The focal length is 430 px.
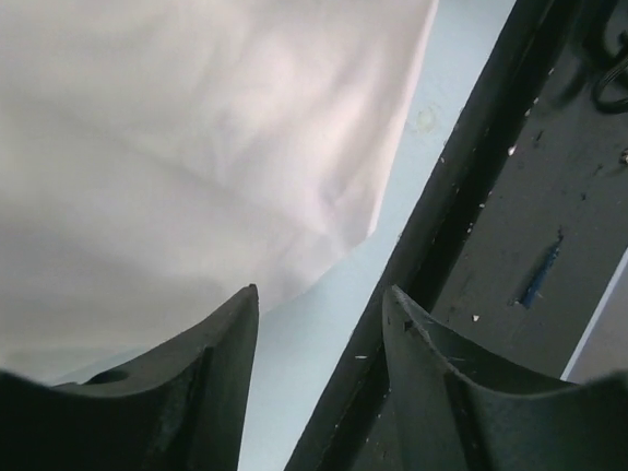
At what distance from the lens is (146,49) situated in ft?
0.488

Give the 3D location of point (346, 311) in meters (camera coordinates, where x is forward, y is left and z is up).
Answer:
(0.202, -0.016, -0.036)

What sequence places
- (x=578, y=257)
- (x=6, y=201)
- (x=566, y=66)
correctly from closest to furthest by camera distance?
(x=6, y=201)
(x=566, y=66)
(x=578, y=257)

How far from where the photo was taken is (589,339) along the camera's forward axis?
267 millimetres

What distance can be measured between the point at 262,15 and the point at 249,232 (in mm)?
82

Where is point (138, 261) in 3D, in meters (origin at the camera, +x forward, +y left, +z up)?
(0.163, 0.067, -0.010)

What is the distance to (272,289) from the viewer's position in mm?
185

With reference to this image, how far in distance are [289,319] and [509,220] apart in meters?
0.127

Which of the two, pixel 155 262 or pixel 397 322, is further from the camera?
pixel 155 262

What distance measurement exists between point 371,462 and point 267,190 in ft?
0.513

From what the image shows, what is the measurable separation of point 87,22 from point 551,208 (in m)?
0.229

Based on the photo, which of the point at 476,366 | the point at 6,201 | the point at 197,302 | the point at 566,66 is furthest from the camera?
the point at 566,66

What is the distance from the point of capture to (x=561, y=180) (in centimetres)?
22.9

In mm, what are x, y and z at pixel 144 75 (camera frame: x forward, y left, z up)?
(150, 59, 55)

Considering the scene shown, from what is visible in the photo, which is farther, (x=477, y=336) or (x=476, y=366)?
(x=477, y=336)

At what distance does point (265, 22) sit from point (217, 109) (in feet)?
0.123

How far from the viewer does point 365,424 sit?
0.221 meters

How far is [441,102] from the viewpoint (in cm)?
19.7

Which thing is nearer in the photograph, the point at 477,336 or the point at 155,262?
the point at 155,262

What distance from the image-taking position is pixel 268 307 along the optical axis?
0.613ft

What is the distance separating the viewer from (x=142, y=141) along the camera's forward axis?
0.154 m

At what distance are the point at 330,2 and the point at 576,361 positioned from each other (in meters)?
0.257

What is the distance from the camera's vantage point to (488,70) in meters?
0.219
